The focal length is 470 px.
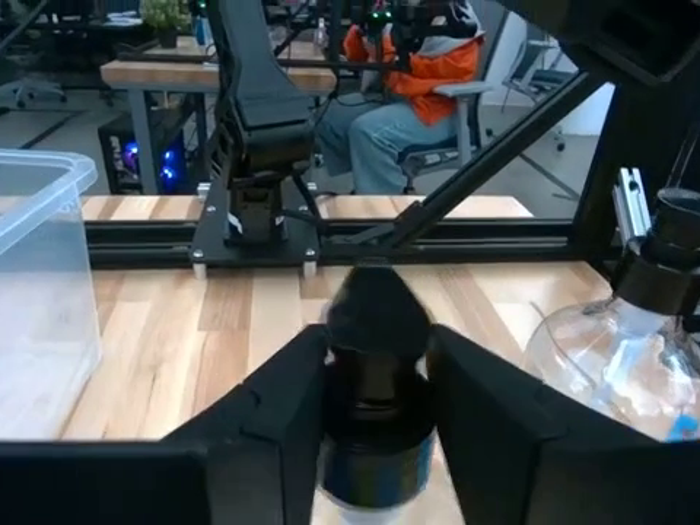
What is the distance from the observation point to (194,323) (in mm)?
392

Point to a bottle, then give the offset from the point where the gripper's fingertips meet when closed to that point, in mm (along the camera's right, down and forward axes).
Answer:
(368,387), offset (-3, 4, -17)

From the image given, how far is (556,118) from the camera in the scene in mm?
434

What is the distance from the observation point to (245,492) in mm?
45

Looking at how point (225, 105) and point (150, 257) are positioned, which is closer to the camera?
point (225, 105)

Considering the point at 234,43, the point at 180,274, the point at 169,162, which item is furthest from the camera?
the point at 169,162

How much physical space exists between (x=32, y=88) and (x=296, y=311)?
475.3 cm

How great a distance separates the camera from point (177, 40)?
72.91 inches

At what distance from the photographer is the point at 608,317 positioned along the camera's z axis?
193mm

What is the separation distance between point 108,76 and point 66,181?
1486 millimetres

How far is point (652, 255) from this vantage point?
173 millimetres

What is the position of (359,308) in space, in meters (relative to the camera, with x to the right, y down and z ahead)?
(0.002, 0.010, 0.101)

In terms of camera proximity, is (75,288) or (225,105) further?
(225,105)

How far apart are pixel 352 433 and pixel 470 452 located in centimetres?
2.4

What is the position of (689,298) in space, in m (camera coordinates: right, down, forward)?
(0.123, 0.013, 0.173)

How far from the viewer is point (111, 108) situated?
4076mm

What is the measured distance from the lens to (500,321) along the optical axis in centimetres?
41.7

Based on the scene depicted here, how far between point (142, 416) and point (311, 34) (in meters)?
2.124
